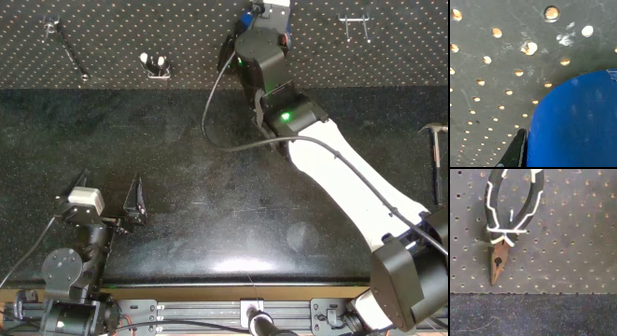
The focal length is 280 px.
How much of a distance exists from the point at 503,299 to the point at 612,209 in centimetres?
18.2

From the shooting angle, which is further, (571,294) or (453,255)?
(571,294)

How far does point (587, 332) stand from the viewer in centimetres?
35.5

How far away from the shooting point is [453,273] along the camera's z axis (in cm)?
34.8

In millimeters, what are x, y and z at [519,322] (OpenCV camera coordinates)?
(-17, 86, 341)

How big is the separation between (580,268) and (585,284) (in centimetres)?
3.0

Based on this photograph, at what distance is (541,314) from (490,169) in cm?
18.9

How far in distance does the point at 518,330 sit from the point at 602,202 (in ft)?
0.629

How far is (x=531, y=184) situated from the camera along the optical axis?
0.303 m

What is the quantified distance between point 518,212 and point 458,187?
8.0 cm

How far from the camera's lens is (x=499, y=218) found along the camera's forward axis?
1.118 ft

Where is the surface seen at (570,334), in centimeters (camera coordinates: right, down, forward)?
(4.2, 9.9, 34.4)

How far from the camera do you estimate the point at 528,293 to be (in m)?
0.399

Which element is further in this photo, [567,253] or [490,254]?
[567,253]

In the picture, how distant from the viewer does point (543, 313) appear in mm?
368

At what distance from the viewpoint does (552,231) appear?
0.372m

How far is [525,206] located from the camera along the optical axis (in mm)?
311

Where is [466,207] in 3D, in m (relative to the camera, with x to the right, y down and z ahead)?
(-0.078, -0.053, 0.320)

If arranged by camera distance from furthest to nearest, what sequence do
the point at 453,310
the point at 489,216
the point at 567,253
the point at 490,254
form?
the point at 567,253
the point at 490,254
the point at 453,310
the point at 489,216

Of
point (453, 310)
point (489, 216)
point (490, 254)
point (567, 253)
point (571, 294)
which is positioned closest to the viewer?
point (489, 216)

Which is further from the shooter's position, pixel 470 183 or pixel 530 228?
pixel 530 228

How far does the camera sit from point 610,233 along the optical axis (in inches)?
15.86

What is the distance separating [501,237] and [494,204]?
0.129 ft
